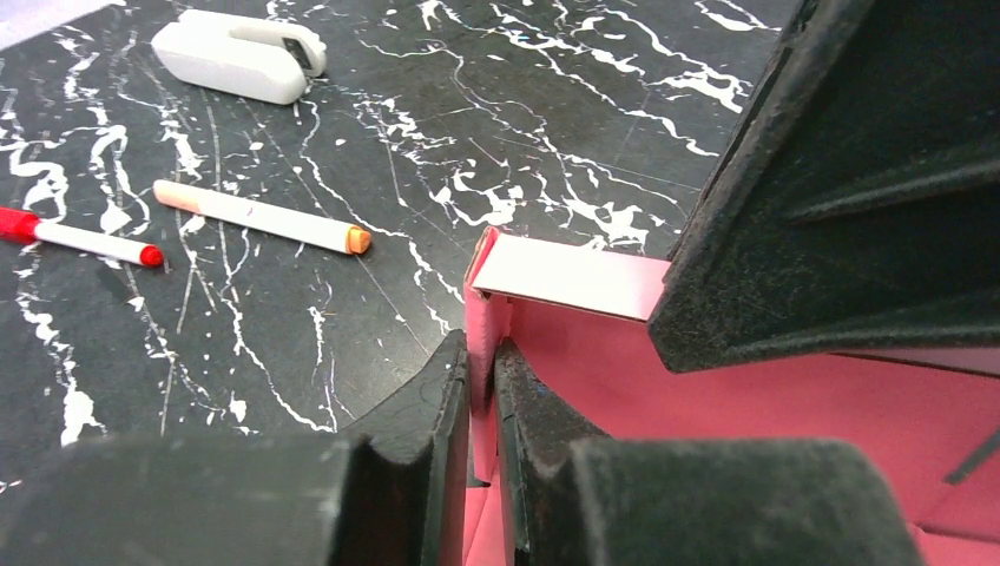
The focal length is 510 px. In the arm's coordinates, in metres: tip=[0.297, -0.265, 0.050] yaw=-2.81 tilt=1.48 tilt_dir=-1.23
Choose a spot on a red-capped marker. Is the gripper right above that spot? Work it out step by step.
Red-capped marker: at (32, 232)
Going straight down, the gripper lands at: (482, 348)
Error right in the picture ~ -0.232 m
Error up in the picture ~ 0.096 m
Picture right, in the arm's axes = (cos(yaw), sin(yaw)) = (cos(-2.81), sin(-2.81)) = (-0.946, -0.326)
Picture up, in the arm's axes = (-sin(yaw), cos(yaw)) = (0.326, -0.946)
Move = error right * picture right + error up * picture up = -0.232 * (-0.946, -0.326) + 0.096 * (0.326, -0.946) = (0.251, -0.015) m
New position = tip + move = (0.297, -0.265) + (0.251, -0.015) = (0.548, -0.280) m
Length of the move = sqrt(0.251**2 + (-0.015)**2) = 0.251 m
Lined up (within 0.02 m)? 0.251 >= 0.02, so no
